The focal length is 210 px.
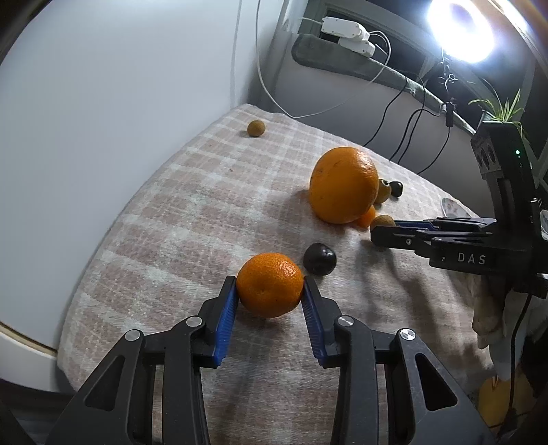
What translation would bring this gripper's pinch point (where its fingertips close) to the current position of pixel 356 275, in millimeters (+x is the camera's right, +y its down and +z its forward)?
(72, 5, 31)

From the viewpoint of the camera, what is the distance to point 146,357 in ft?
0.197

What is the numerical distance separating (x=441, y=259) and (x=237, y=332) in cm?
13.7

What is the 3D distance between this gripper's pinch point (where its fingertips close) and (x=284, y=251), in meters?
0.037

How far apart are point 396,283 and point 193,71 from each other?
0.986 ft

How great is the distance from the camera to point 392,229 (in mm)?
156

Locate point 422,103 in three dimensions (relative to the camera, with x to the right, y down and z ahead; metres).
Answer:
(0.387, -0.314, 0.360)

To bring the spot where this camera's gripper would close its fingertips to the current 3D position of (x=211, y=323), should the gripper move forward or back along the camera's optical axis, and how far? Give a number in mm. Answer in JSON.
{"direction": "back", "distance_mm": 53}

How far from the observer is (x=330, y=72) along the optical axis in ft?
1.276

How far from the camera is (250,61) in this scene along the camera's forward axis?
310 mm

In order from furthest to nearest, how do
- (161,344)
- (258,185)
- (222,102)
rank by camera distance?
1. (222,102)
2. (258,185)
3. (161,344)

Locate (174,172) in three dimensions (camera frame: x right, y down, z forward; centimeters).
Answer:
(-9.8, -5.6, 19.4)

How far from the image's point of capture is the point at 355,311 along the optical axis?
13.8cm

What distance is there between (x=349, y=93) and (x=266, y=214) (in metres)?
0.439

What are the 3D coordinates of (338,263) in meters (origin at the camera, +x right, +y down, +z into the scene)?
(0.056, 0.030, 0.166)

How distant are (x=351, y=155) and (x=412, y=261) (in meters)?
0.133

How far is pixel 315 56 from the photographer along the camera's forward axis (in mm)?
369

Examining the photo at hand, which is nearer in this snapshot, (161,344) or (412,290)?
(161,344)

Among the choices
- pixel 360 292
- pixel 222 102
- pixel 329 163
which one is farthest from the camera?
pixel 222 102

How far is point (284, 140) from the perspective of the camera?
0.296m

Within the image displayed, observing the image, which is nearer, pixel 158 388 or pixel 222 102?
pixel 158 388

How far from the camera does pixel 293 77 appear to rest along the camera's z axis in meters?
0.425

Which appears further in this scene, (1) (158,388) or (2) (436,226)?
(2) (436,226)

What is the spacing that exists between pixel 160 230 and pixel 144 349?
0.336 feet

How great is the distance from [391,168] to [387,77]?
25.2cm

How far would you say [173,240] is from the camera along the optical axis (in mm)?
143

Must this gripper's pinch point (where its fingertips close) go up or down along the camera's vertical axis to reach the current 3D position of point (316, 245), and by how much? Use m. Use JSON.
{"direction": "up", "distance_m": 0.021}
